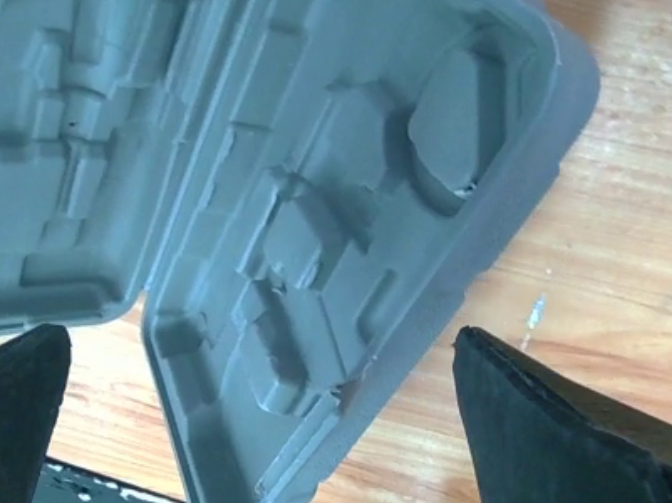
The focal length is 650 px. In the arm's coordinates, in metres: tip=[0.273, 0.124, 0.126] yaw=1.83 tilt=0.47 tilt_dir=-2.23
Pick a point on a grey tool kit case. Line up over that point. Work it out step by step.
Grey tool kit case: at (96, 82)
Where the gripper would land: (316, 246)
Error right in the picture ≈ -0.086 m
Error up in the picture ≈ 0.034 m
Picture right, in the arm's axes = (cos(yaw), sin(yaw)) = (cos(1.83), sin(1.83)) = (-0.256, 0.967)
Picture up, in the arm's axes = (-sin(yaw), cos(yaw)) = (-0.967, -0.256)
Move = error right × picture right + error up × picture up = -0.086 × (-0.256, 0.967) + 0.034 × (-0.967, -0.256) = (-0.011, -0.092) m
Goal = tip + move = (0.273, 0.124) + (-0.011, -0.092) = (0.262, 0.032) m
Length of the move = √((-0.011)² + (-0.092)²) = 0.093 m
Lined up before the move (within 0.02 m)? 0.093 ≥ 0.02, so no
